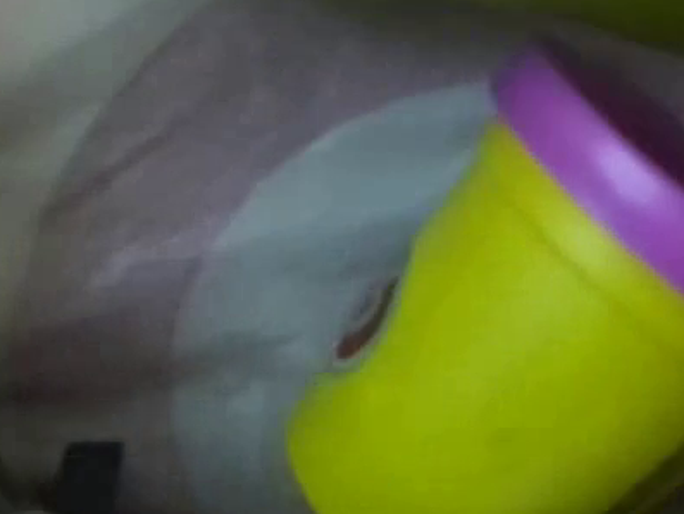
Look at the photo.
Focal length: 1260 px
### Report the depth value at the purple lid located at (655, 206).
around 12.1 cm

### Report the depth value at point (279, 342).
around 17.3 cm

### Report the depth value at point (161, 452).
around 17.6 cm

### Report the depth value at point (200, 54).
around 16.4 cm

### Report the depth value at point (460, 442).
around 13.7 cm

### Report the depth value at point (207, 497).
around 17.8 cm

